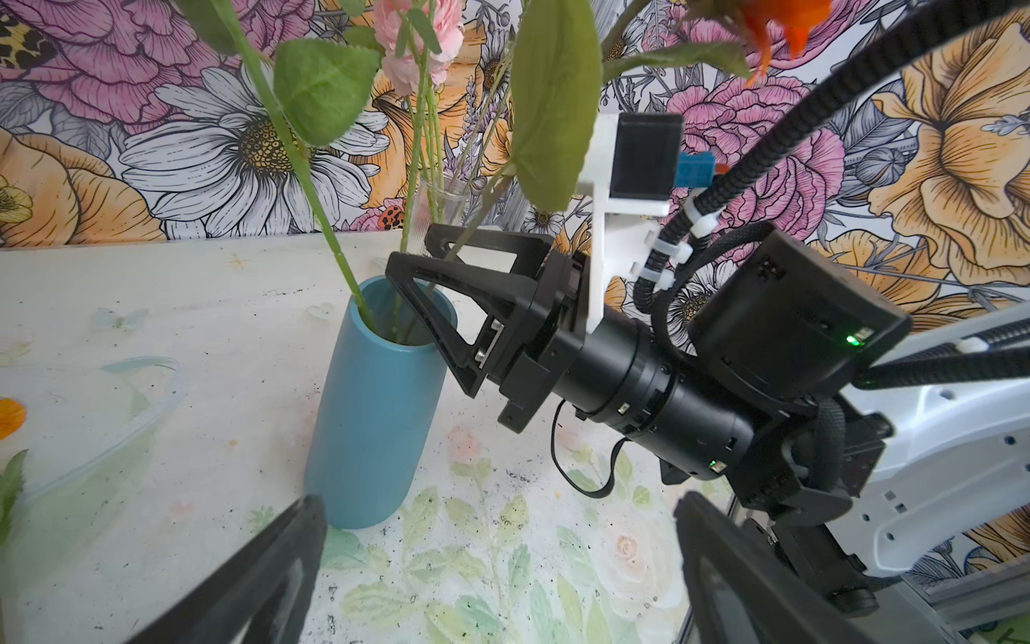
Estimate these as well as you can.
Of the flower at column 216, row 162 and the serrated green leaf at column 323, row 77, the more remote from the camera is the flower.
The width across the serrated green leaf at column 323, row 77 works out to 4 centimetres.
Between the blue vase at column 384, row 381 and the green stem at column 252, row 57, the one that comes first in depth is the green stem.
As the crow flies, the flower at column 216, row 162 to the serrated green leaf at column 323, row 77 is 49 centimetres.
